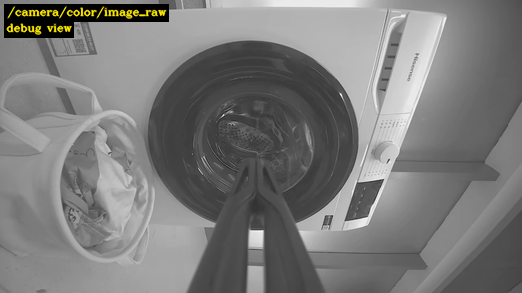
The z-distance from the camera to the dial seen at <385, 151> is 471 millimetres.
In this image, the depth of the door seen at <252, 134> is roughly 515 millimetres.
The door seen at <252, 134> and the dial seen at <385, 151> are 323 millimetres apart.
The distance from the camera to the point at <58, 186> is 276 millimetres.
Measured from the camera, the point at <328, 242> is 2094 millimetres away.
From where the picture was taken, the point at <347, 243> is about 2097 millimetres away.
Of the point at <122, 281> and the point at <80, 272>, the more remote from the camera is the point at <122, 281>.
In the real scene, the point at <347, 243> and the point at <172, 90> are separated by 2336 millimetres, point to point.
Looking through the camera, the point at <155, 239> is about 914 millimetres away.
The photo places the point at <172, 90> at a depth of 407 millimetres.
